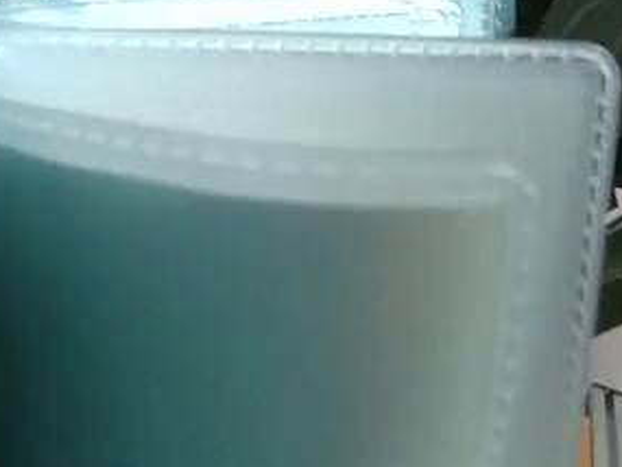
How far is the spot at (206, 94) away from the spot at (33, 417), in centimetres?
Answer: ~2.8 cm.
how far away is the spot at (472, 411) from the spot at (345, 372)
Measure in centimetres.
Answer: ~1.3 cm.
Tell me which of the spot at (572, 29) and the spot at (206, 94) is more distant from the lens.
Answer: The spot at (572, 29).
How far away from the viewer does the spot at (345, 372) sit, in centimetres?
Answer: ~6.4 cm.
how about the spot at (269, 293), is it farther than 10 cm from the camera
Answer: Nope.
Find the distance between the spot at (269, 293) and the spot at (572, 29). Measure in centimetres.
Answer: ~6.3 cm.
